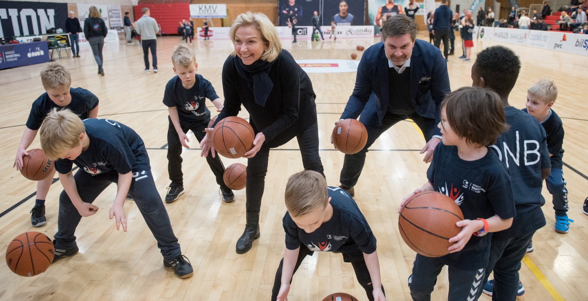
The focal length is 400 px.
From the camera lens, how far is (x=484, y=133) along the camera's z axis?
173 centimetres

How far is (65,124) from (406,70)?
2.41 metres

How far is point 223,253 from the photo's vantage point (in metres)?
3.30

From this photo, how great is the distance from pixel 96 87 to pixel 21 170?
7.13m

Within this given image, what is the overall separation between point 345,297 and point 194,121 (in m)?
2.43

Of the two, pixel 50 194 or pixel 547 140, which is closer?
pixel 547 140

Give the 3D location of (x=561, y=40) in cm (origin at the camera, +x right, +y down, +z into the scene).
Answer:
(1061, -434, 1566)

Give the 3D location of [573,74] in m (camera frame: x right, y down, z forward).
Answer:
(7.54, -2.04, 10.63)

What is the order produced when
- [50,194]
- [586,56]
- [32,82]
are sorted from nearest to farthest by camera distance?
[50,194] → [32,82] → [586,56]

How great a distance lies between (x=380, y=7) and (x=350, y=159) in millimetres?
23411

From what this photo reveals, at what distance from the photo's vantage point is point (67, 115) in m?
2.43

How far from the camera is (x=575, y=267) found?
9.70 feet

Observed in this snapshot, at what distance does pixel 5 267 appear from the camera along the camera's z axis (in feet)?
10.4

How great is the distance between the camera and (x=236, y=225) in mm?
3757

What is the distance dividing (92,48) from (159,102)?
513 centimetres

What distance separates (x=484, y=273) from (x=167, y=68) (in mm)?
12703

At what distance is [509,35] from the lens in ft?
65.1

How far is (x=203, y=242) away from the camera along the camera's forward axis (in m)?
3.46

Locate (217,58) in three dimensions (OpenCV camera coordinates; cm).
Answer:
(-288, -347, 1507)

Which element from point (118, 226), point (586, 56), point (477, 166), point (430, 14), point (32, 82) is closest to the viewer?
point (477, 166)

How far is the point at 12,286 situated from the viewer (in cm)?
294

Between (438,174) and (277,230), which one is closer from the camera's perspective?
(438,174)

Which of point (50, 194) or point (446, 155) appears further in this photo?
point (50, 194)
